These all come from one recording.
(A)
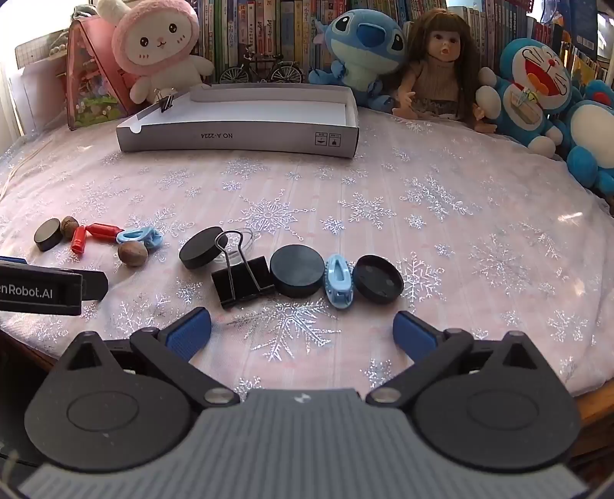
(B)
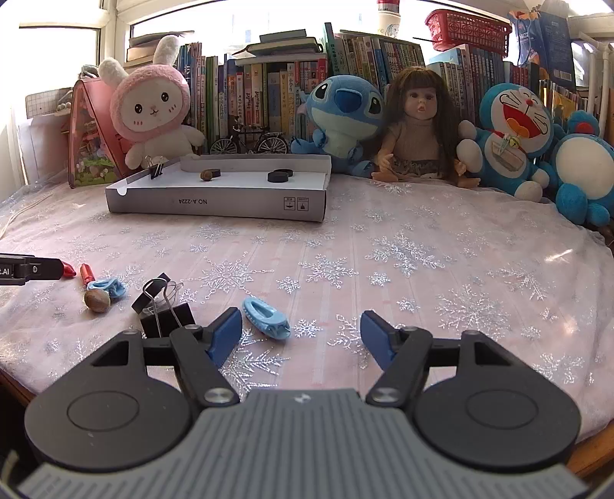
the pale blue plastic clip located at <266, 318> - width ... 17mm
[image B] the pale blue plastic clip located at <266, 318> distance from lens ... 165mm
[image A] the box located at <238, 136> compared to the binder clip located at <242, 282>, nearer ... the binder clip
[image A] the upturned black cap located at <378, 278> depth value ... 170mm
